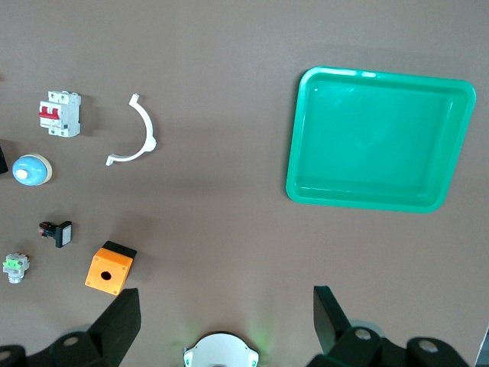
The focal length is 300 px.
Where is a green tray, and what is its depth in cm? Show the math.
Pixel: (377, 137)
Endpoints: (292, 132), (460, 149)
Span in pixels = √((460 - 292)² + (149 - 132)²) = 169 px
Actual span ≈ 33.1 cm
Distance from the camera = focal length · actual span / span in pixels = 300 · 33.1 / 169 = 58.8 cm
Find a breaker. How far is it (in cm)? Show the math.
Pixel: (59, 112)
Endpoints: (58, 135), (60, 91)
Span in pixels = √((60 - 58)² + (135 - 91)²) = 44 px
Actual span ≈ 7.7 cm
Distance from the camera = focal length · actual span / span in pixels = 300 · 7.7 / 44 = 52.5 cm
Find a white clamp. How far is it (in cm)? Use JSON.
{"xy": [150, 143], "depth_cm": 57.6}
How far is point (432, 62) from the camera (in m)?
0.55
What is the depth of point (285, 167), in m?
0.61
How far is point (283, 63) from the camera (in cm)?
54.8
